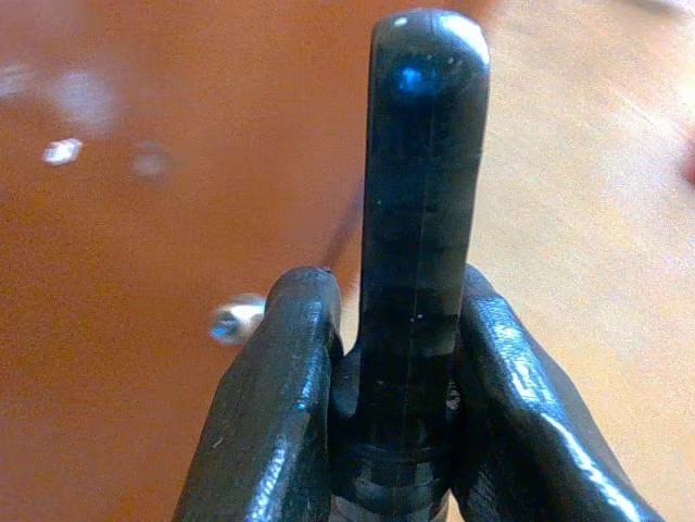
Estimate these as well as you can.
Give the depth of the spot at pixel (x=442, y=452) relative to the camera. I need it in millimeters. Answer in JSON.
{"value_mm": 68}
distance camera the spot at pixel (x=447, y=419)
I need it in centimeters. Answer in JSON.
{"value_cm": 6.7}
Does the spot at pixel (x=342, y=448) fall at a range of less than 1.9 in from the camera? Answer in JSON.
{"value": false}
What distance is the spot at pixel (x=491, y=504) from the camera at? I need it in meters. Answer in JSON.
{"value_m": 0.062}
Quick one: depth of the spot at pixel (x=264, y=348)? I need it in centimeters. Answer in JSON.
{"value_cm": 6.5}
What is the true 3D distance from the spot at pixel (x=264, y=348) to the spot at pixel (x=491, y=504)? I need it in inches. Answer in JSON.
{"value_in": 1.6}
